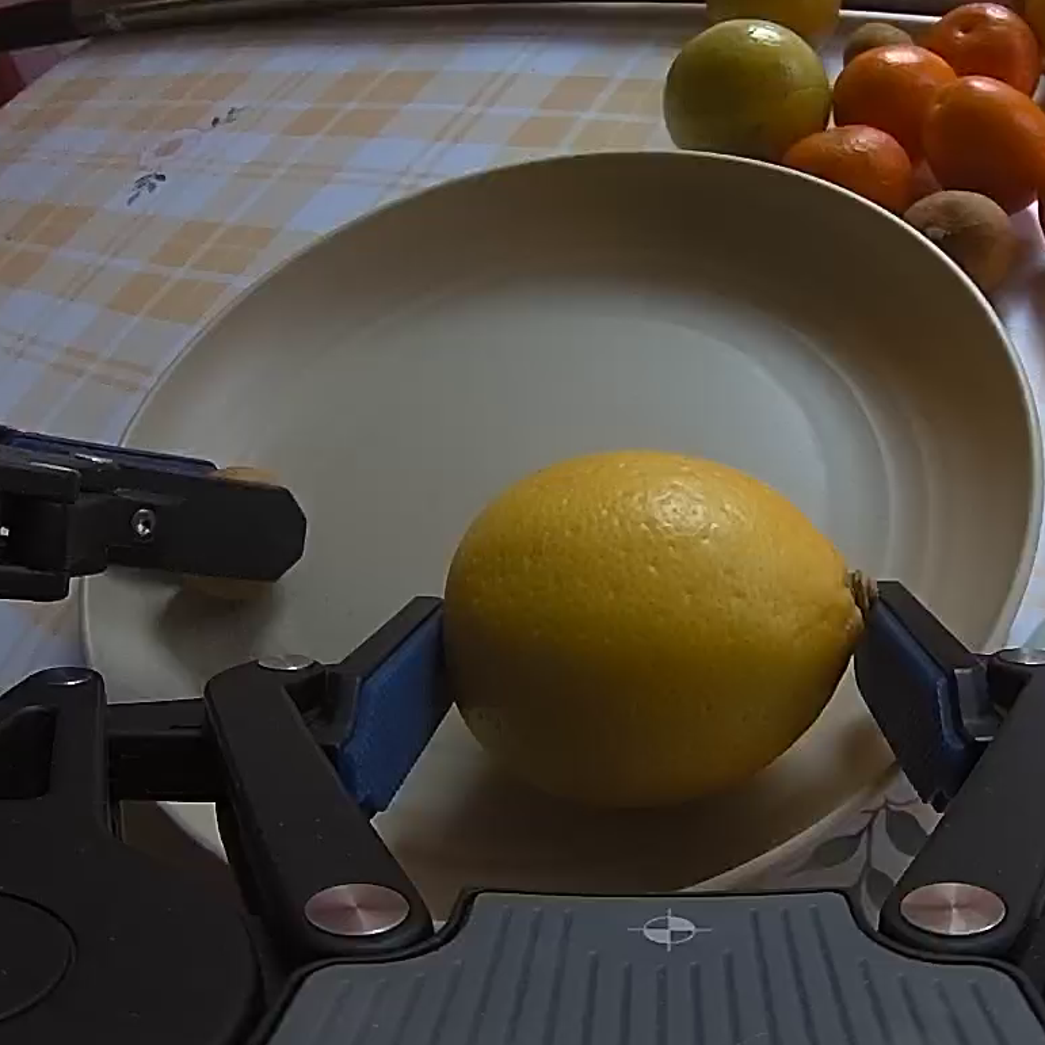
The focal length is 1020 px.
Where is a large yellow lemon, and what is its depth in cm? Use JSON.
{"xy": [649, 622], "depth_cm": 11.6}
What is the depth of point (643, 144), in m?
0.325
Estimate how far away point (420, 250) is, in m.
0.266
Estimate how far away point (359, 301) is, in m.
0.261
